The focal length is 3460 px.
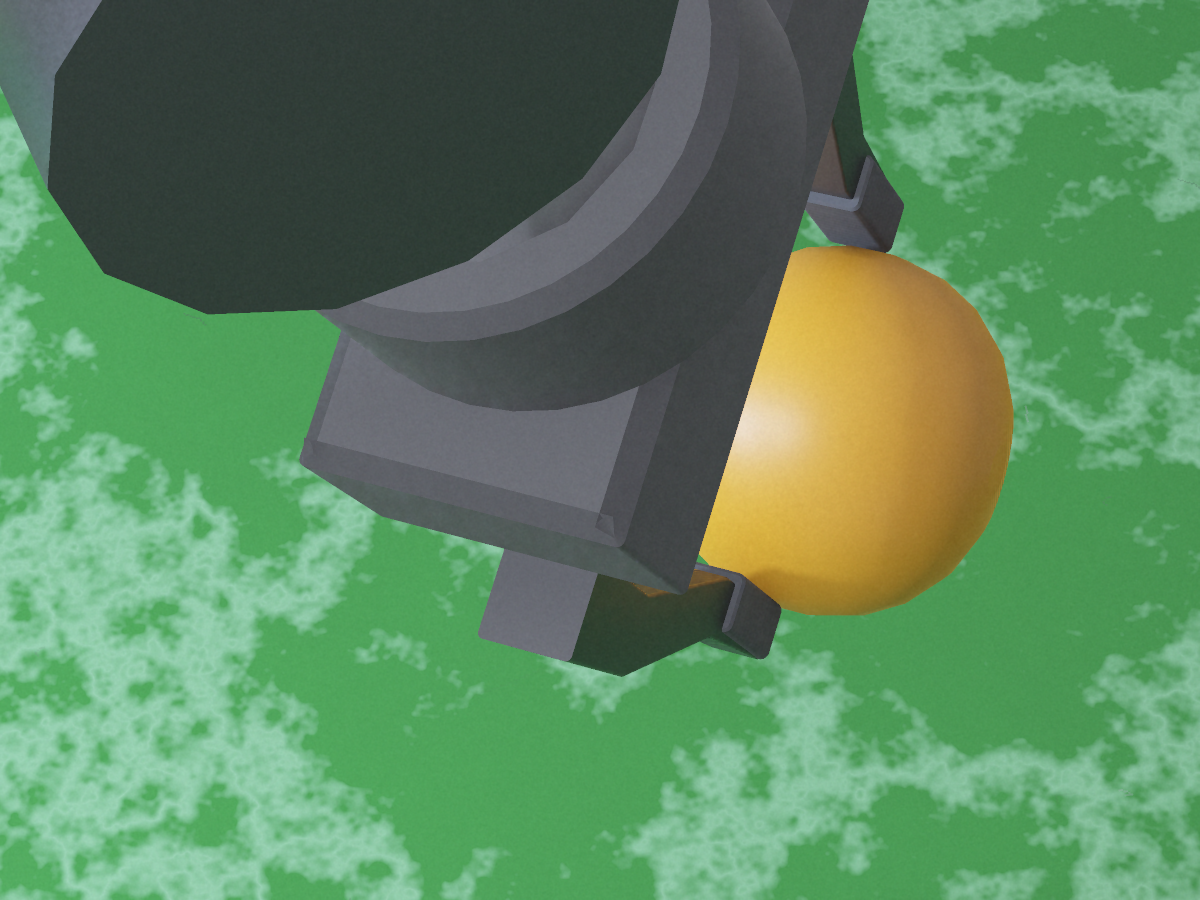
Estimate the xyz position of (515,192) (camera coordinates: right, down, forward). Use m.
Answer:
(-0.009, -0.029, 0.385)

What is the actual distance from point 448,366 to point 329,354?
0.40 meters

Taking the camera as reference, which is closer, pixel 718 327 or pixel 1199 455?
pixel 718 327

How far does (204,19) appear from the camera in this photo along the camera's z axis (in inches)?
13.55

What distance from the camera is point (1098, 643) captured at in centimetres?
79.8

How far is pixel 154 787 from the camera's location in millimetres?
783

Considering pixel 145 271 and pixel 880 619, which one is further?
pixel 880 619

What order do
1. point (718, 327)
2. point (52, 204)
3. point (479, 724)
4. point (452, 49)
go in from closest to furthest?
point (452, 49) < point (718, 327) < point (479, 724) < point (52, 204)

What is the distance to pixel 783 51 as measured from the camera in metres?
0.46

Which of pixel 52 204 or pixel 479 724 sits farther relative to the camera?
pixel 52 204

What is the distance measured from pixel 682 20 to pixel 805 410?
0.15 m

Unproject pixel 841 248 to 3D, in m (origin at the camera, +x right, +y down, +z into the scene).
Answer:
(0.042, -0.035, 0.608)

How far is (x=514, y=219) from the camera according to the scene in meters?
0.39

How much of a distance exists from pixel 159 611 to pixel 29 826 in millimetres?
63

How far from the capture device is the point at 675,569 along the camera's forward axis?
0.49 metres

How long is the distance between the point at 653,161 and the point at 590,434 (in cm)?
5.1

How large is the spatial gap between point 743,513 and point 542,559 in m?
0.08

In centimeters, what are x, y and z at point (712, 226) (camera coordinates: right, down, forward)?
(1.4, -2.9, 44.5)

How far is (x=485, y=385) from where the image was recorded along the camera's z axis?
0.46m

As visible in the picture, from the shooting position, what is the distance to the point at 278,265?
37.8cm

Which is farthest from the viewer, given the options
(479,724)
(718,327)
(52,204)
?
(52,204)

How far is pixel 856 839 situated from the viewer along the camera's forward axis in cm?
76.9
